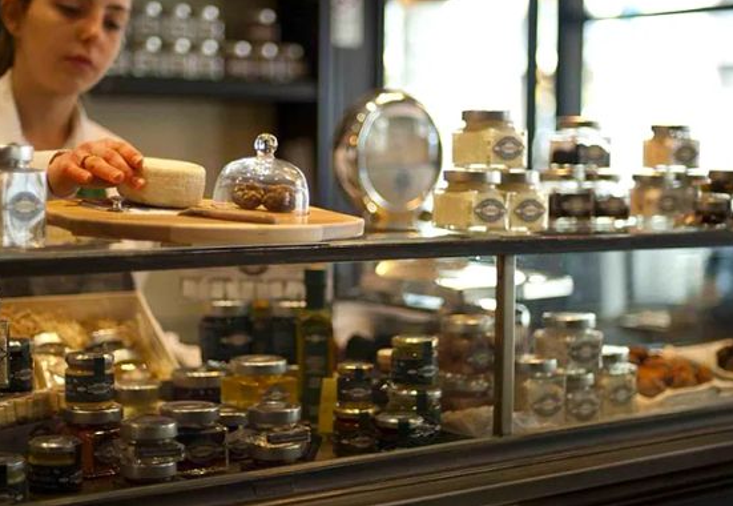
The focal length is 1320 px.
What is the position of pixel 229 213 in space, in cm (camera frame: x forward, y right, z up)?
(167, -17, 5)

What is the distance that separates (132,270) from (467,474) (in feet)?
1.81

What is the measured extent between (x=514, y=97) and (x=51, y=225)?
4.14 m

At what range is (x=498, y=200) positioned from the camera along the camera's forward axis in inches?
76.1

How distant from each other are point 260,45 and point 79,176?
312cm

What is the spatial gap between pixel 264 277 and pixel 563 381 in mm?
552

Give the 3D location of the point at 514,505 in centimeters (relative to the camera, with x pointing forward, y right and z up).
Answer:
(175, 19, -33)

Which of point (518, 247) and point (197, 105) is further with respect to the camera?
point (197, 105)

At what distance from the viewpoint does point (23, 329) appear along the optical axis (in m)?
2.04

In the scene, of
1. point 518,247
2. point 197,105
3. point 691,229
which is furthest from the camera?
point 197,105

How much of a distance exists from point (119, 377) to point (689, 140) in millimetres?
1052

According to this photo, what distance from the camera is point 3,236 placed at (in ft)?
4.80

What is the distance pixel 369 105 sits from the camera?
2.07m

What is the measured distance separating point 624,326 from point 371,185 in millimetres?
616

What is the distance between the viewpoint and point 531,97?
18.0 feet

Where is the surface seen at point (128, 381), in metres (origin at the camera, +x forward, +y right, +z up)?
(1.95, -0.35, -0.19)

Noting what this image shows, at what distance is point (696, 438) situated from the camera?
203 centimetres

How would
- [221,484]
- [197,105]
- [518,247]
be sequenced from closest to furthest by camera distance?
[221,484] → [518,247] → [197,105]

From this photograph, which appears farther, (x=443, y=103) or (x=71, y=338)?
(x=443, y=103)

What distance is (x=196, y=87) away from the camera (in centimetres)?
457

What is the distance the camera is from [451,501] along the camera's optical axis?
5.51ft

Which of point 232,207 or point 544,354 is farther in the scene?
point 544,354

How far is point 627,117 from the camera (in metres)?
5.41
